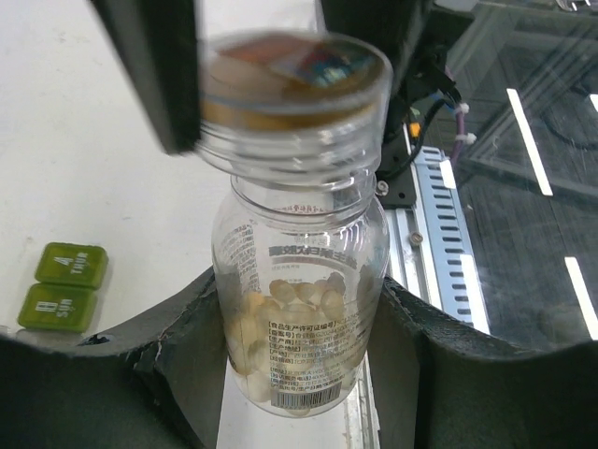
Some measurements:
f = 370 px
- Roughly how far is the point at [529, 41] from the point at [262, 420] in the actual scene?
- Approx. 54.0 centimetres.
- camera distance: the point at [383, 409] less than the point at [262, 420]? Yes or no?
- Yes.
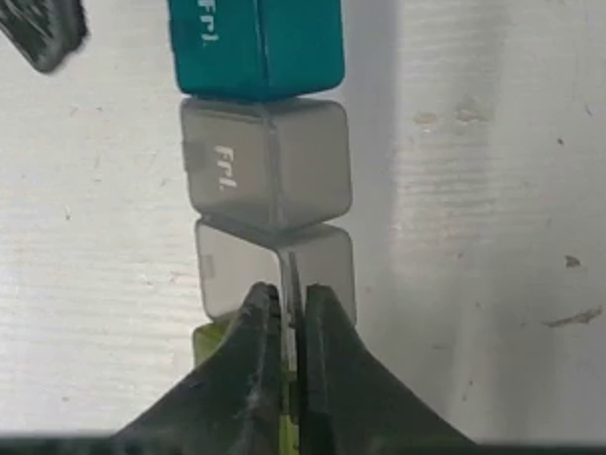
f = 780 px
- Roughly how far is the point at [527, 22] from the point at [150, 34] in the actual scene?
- Approx. 12.2 centimetres.
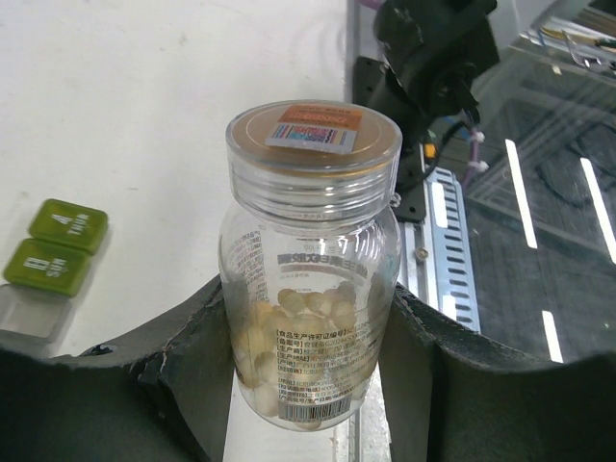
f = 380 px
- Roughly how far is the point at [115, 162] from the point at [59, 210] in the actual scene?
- Approx. 6.5 centimetres.
